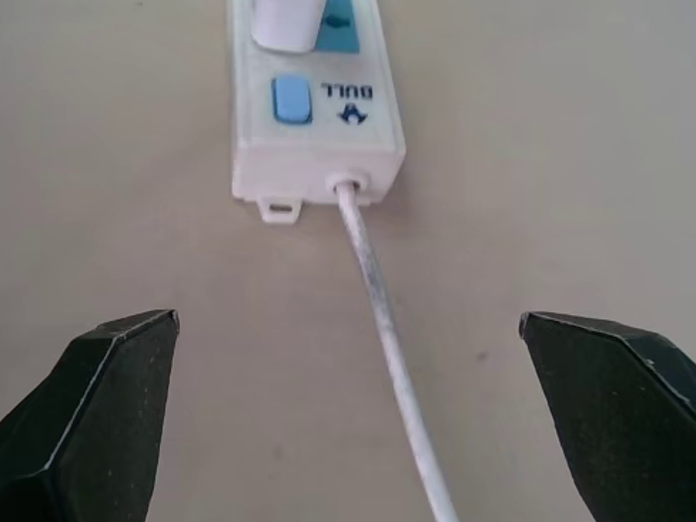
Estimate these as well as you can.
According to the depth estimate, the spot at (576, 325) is 0.089 m from the camera.
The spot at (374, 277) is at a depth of 0.186 m.
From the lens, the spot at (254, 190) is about 0.195 m away.
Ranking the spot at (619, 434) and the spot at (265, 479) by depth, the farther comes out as the spot at (265, 479).
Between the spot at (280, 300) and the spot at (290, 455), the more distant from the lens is the spot at (280, 300).
